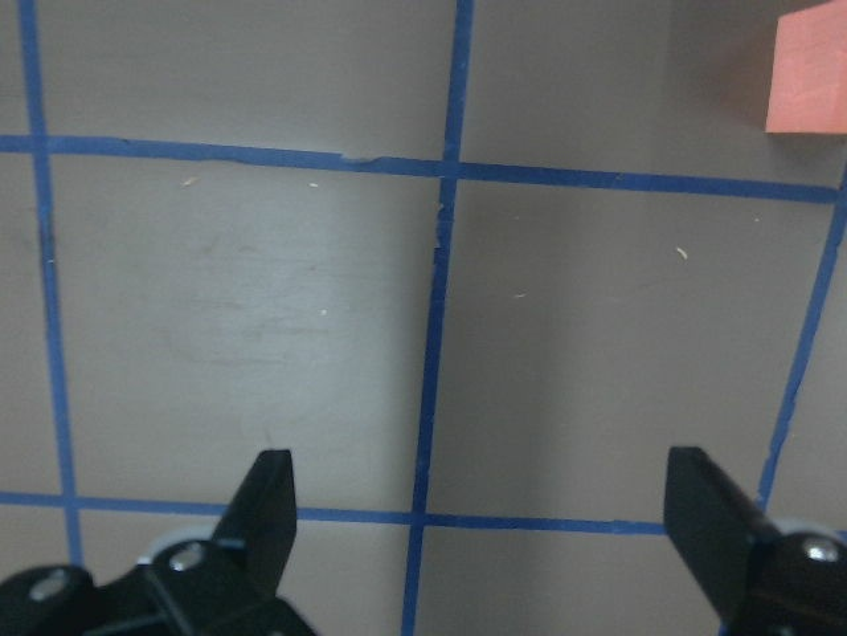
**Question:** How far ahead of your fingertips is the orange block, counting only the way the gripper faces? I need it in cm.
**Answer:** 19.5 cm

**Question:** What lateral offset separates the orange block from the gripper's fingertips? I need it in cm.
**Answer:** right 17.9 cm

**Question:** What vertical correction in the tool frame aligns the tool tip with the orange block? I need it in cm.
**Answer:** up 13.7 cm

